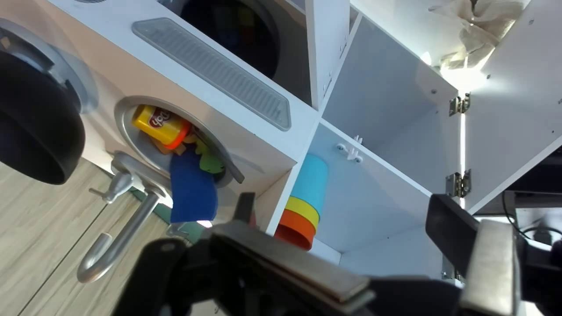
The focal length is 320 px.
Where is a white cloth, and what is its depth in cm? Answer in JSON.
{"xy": [486, 21], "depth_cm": 53.9}
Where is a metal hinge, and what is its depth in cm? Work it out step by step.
Pixel: (457, 183)
Opposite edges: (445, 183), (470, 183)
Size in pixels = 470 - 445 = 25 px
Actual size ≈ 3.6 cm
Distance = focal length × actual size / size in pixels = 320 × 3.6 / 25 = 46.1 cm
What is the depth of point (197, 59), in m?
0.34
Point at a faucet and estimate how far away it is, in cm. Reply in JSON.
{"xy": [112, 250], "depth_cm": 43.5}
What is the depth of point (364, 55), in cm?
63.3
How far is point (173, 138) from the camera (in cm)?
39.4
